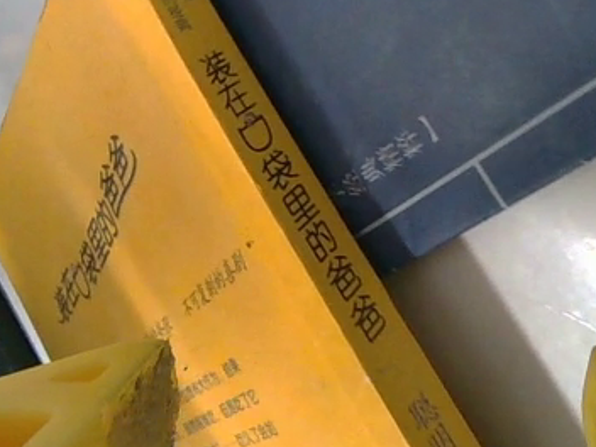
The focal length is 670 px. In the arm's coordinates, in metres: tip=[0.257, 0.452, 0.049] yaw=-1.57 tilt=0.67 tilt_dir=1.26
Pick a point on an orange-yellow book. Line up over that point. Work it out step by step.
Orange-yellow book: pixel (121, 236)
Where the gripper would land: (482, 289)
Gap right in the picture ≈ -0.086 m
Gap up in the picture ≈ -0.007 m (measured in the arm's xy plane; from this camera angle, the point appears above the landing spot)
Picture right, in the arm's axes = (cos(yaw), sin(yaw)) = (cos(-1.57), sin(-1.57)) = (0.001, -1.000)
Picture up, in the arm's axes = (-sin(yaw), cos(yaw)) = (1.000, 0.001)
Move = gap right · picture right + gap up · picture up = -0.086 · (0.001, -1.000) + (-0.007) · (1.000, 0.001) = (-0.007, 0.086) m
Goal = tip + move = (0.257, 0.452) + (-0.007, 0.086) = (0.250, 0.538) m
Distance to move = √((-0.007)² + 0.086²) = 0.086 m
Lined up before moving (within 0.02 m)? 0.086 ≥ 0.02, so no
